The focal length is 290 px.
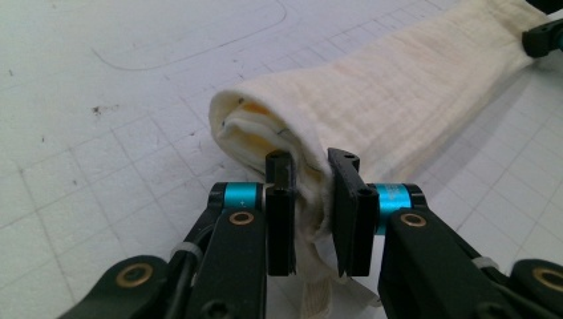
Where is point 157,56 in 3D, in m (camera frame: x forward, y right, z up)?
(0.184, -0.080, 0.066)

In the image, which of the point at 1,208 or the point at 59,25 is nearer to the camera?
the point at 1,208

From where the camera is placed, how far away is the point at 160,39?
0.195m

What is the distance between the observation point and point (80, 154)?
0.136m

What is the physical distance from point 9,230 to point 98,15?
0.522 ft

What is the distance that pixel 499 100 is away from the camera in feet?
0.667

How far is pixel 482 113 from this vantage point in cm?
19.2

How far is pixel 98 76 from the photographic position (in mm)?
167

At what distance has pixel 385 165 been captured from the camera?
0.146 metres

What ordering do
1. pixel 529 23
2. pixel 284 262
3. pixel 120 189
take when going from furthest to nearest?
1. pixel 529 23
2. pixel 120 189
3. pixel 284 262

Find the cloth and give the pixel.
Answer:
(397, 85)

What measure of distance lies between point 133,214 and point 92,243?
18mm

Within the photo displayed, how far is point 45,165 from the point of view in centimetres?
13.1

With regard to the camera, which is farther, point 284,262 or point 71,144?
point 71,144

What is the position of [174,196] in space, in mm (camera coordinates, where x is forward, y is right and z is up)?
(130, -48, -16)

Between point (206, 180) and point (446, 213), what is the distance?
0.392 ft

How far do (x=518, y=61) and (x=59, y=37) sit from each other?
0.329 m

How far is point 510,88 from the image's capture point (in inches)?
8.42
